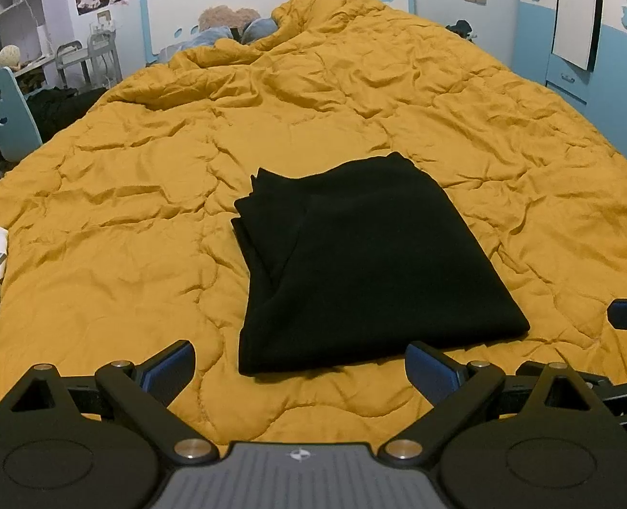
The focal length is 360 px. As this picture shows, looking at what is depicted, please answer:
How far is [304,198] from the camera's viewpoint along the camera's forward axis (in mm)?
425

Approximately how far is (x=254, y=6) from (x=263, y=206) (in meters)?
1.81

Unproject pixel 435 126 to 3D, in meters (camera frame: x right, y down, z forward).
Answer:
(0.249, -0.259, 0.666)

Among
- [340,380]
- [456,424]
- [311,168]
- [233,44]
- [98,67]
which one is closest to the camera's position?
[456,424]

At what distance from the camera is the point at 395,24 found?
3.159 feet

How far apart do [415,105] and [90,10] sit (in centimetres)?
205.5

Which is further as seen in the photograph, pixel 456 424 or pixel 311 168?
pixel 311 168

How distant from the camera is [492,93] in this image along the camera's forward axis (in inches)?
26.60

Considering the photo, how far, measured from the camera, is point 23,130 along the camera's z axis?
3.077ft

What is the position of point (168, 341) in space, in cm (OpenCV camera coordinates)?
(-13.0, 7.8, 29.7)

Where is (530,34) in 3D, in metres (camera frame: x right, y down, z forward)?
(1.414, -1.417, 1.665)

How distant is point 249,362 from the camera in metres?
0.26

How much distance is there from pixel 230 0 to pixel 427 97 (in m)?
1.50

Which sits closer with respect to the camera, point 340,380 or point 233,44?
point 340,380

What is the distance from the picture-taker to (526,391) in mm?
81

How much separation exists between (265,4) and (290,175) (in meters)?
1.66

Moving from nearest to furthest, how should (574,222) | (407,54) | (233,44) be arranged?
(574,222)
(407,54)
(233,44)

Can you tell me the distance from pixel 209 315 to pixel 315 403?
0.14 metres

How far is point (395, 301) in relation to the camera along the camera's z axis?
0.30 metres

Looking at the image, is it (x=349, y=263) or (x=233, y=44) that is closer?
(x=349, y=263)

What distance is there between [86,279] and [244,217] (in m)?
0.20

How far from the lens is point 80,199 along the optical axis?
1.727ft

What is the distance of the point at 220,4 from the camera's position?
1580mm
